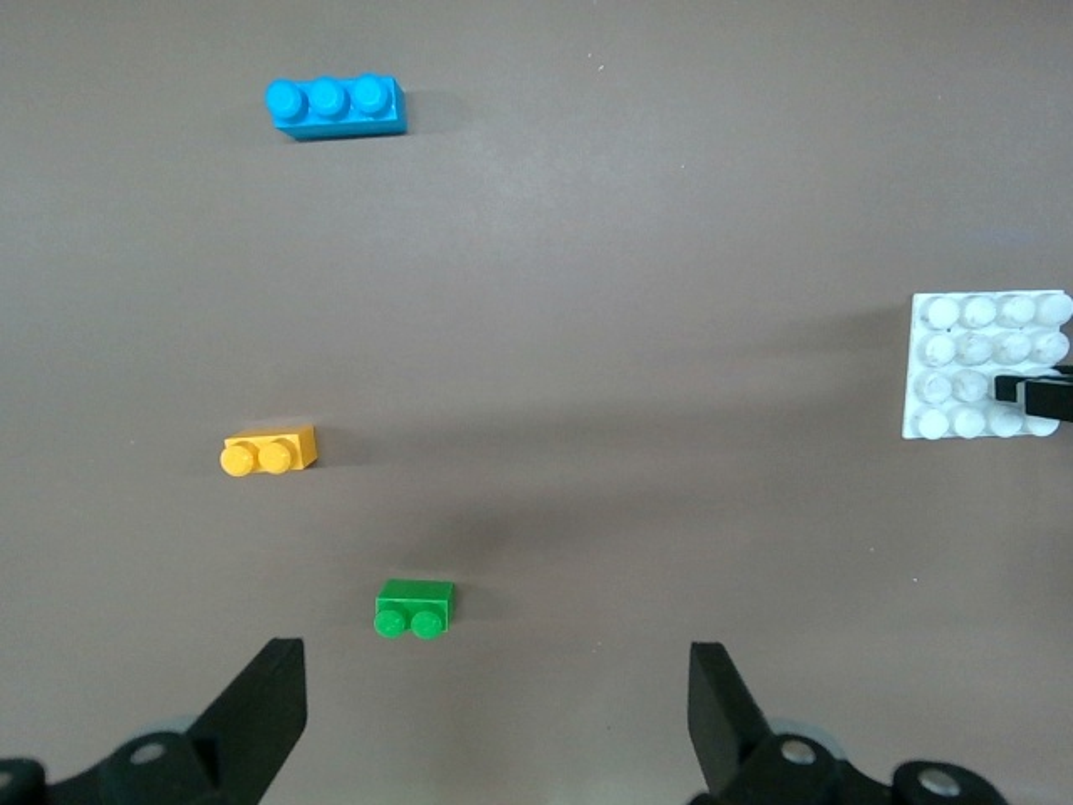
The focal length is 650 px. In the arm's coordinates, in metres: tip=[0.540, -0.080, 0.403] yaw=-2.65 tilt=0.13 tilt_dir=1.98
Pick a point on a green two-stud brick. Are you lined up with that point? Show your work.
Green two-stud brick: at (419, 607)
Where the gripper would land: (534, 377)
Gap right in the image: about -0.102 m
Gap up in the image: about -0.192 m
Image right, in the arm's axes = (cos(yaw), sin(yaw)) = (cos(-2.65), sin(-2.65)) = (-0.882, -0.472)
Image up, in the arm's axes = (-sin(yaw), cos(yaw)) = (0.472, -0.882)
Move = gap right * image right + gap up * image up = -0.102 * (-0.882, -0.472) + (-0.192) * (0.472, -0.882) = (-0.001, 0.217) m
Target = tip + move = (0.540, -0.080) + (-0.001, 0.217) = (0.539, 0.137) m
Length of the move = sqrt((-0.001)^2 + 0.217^2) = 0.217 m
Lined up (within 0.02 m)? 0.217 >= 0.02, so no
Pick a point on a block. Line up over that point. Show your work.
Block: at (329, 108)
Where the gripper would land: (534, 377)
Gap right in the image: about -0.148 m
Gap up in the image: about 0.212 m
Image right, in the arm's axes = (cos(yaw), sin(yaw)) = (cos(-2.65), sin(-2.65)) = (-0.882, -0.472)
Image up, in the arm's axes = (-sin(yaw), cos(yaw)) = (0.472, -0.882)
Move = gap right * image right + gap up * image up = -0.148 * (-0.882, -0.472) + 0.212 * (0.472, -0.882) = (0.231, -0.117) m
Target = tip + move = (0.540, -0.080) + (0.231, -0.117) = (0.771, -0.197) m
Length of the move = sqrt(0.231^2 + (-0.117)^2) = 0.259 m
Lined up to begin with (within 0.02 m)? 0.259 >= 0.02, so no
